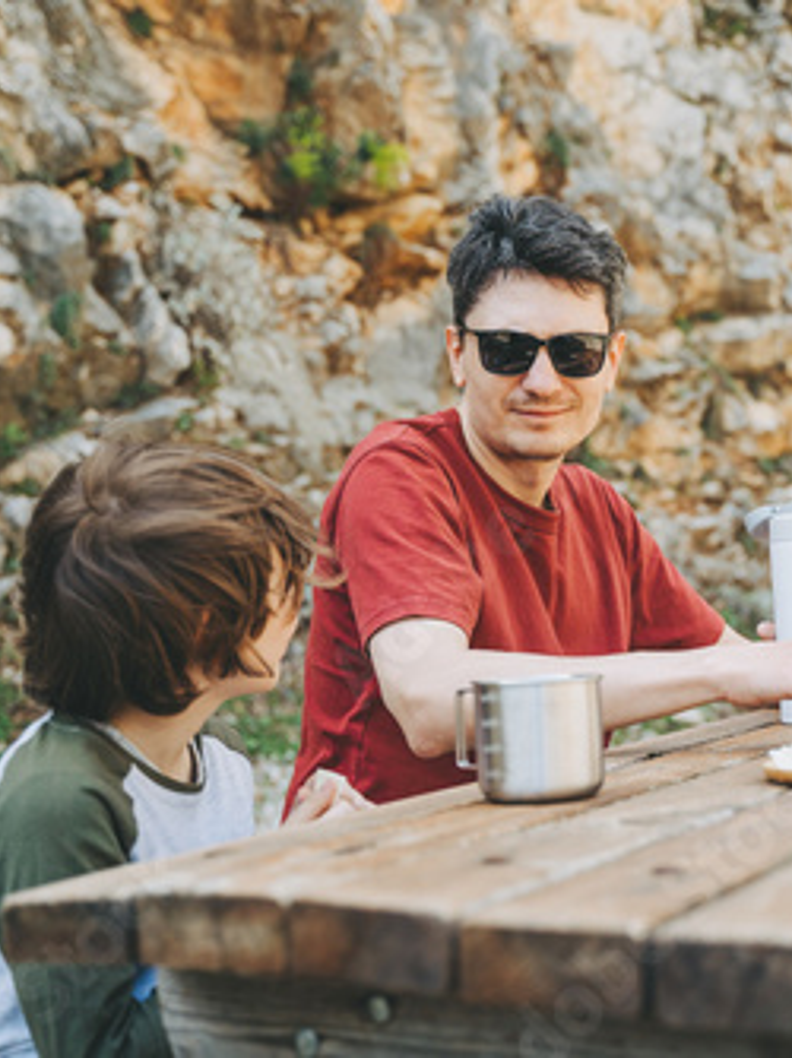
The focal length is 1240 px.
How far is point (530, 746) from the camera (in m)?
1.443
